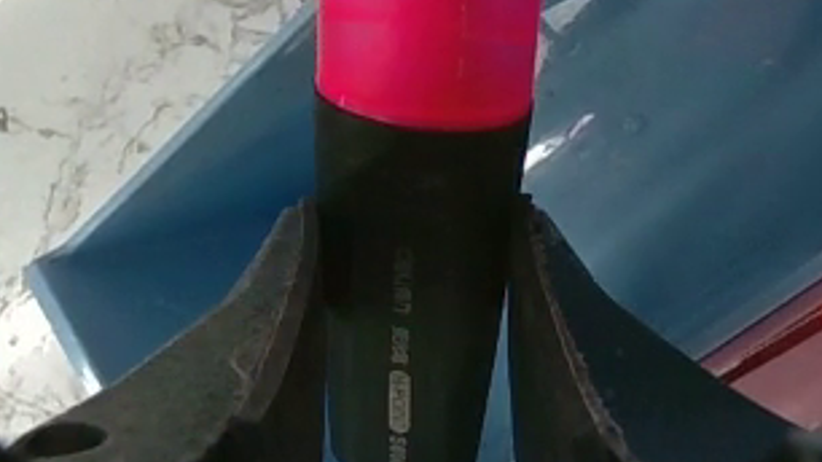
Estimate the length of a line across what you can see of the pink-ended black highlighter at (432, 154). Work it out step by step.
Actual size ≈ 2.6 cm
Edges: (315, 142), (523, 164)
Size in the image = sqrt((523 - 315)^2 + (164 - 142)^2) = 209 px
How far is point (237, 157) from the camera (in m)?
0.186
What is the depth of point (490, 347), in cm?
14.3
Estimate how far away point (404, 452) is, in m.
0.146
